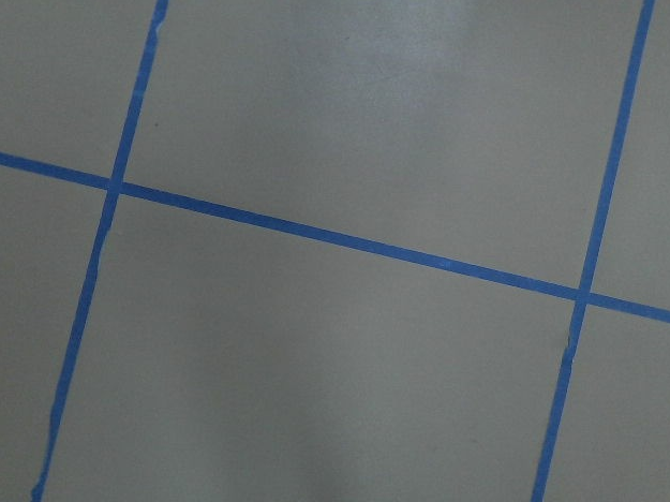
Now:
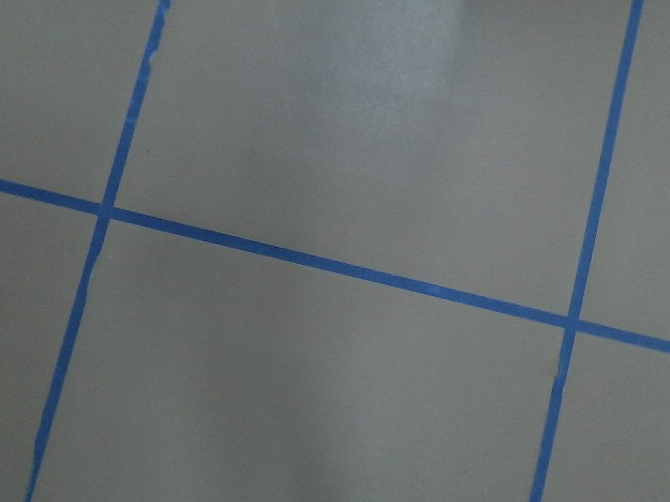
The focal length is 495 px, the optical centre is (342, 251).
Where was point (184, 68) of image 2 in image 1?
[192, 38]
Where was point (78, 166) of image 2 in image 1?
[86, 140]
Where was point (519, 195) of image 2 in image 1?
[531, 168]
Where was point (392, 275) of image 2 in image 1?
[404, 249]
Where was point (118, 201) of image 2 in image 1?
[127, 175]
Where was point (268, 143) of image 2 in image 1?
[278, 116]
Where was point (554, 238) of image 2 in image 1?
[566, 212]
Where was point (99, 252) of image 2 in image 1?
[109, 227]
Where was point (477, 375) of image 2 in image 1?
[487, 349]
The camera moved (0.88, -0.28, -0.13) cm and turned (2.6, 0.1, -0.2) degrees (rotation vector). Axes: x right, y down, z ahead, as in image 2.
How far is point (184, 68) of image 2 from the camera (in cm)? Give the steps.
In image 1: (192, 38)
Lens distortion: small
With the camera's turn undone = (192, 38) rotated by (-2.6, -0.1, 0.2) degrees = (194, 64)
Parallax in x = 194 - 184 = 10 px
Pixels from centre = 194 - 342 = -148 px
Depth = (focal length * move right - pixels from centre * move ahead) / parallax = (495 * 0.88 - (-148) * (-0.13)) / 10 = (435.6 - 19.24) / 10 = 416.36 / 10 = 41.6 cm
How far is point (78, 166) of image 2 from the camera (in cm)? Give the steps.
In image 1: (86, 140)
Lens distortion: small
With the camera's turn undone = (86, 140) rotated by (-2.6, -0.1, 0.2) degrees = (88, 162)
Parallax in x = 88 - 78 = 10 px
Pixels from centre = 88 - 342 = -254 px
Depth = (focal length * move right - pixels from centre * move ahead) / parallax = (495 * 0.88 - (-254) * (-0.13)) / 10 = (435.6 - 33.02) / 10 = 402.58 / 10 = 40.3 cm
